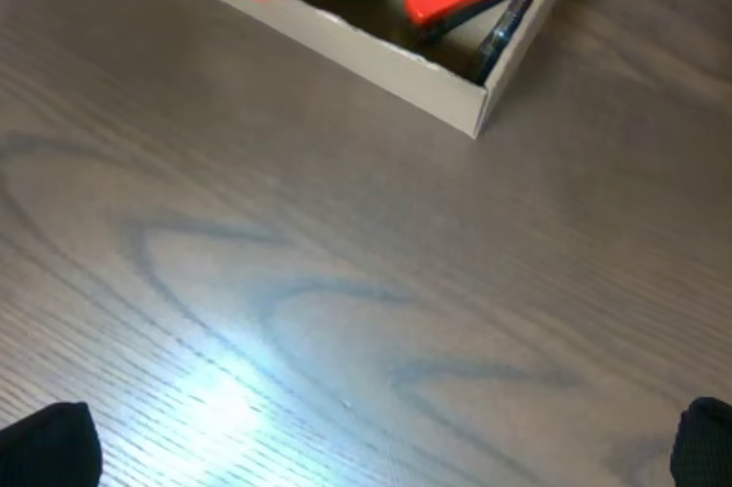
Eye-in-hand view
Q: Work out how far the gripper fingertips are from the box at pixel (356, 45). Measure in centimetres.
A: approx 24.9 centimetres
